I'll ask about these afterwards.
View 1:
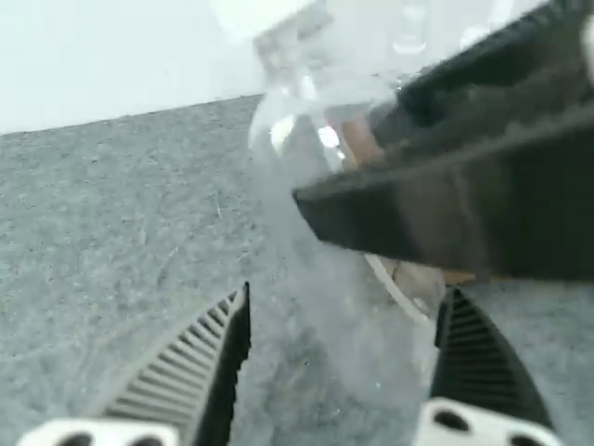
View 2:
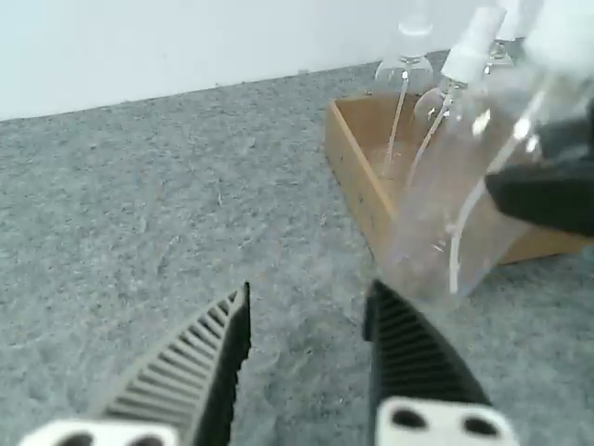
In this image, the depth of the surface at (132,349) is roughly 239 mm.
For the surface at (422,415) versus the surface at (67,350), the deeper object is the surface at (67,350).
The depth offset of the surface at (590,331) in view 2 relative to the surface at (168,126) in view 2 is -168 mm.
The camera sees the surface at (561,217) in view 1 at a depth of 61 mm.
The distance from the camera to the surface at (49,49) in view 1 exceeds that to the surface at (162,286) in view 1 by 113 mm.
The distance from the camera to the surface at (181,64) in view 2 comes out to 440 mm.
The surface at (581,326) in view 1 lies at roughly 241 mm from the camera.
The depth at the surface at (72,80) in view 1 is 394 mm.
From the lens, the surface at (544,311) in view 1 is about 247 mm away.
